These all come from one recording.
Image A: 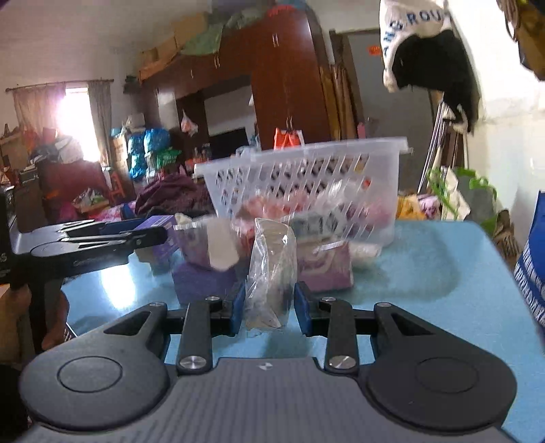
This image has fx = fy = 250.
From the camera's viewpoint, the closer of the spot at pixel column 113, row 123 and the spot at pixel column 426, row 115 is the spot at pixel column 426, row 115.
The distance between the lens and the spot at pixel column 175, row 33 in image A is 2.55 meters.
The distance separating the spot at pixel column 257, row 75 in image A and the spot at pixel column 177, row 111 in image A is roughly 1.26 meters.
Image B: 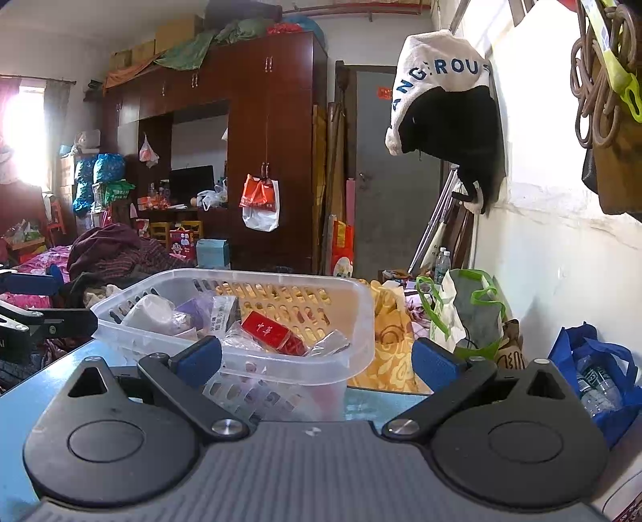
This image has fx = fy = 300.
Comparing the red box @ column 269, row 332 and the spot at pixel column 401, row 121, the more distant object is the spot at pixel column 401, row 121.
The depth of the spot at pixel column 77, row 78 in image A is 2.41 meters.
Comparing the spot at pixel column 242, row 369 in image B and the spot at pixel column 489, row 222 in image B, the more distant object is the spot at pixel column 489, row 222 in image B.
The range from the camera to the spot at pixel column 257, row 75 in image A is 2.37 meters.
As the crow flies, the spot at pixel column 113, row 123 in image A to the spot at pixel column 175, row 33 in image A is 1.63 meters.
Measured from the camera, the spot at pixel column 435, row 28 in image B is 2.01 meters away.
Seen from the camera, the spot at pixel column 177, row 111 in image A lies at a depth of 2.99 meters.
